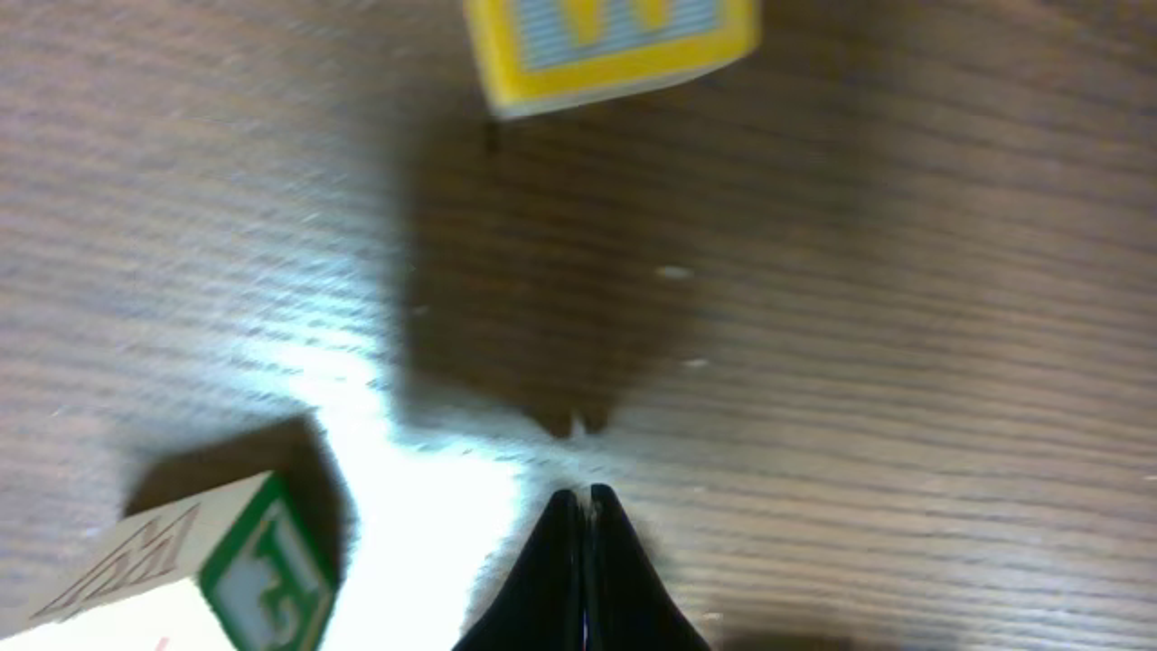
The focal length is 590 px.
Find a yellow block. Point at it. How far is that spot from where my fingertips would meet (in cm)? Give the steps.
Where the fingertips would meet: at (571, 538), depth ≈ 9.5 cm
Yellow block: at (572, 53), depth ≈ 6.4 cm
Forward = object depth - fingertip depth = 6.4 - 9.5 = -3.1 cm
Right of the fingertips ≈ 0.0 cm
Down from the fingertips ≈ -6.4 cm
Distance = √(forward² + right² + down²) = √((-3.1)² + 0.0² + (-6.4)²) = 7.1 cm
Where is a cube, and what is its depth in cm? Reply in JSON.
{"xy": [206, 577], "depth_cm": 8.2}
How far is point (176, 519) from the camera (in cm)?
9.8
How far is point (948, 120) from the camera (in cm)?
10.0
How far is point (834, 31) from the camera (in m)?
0.094
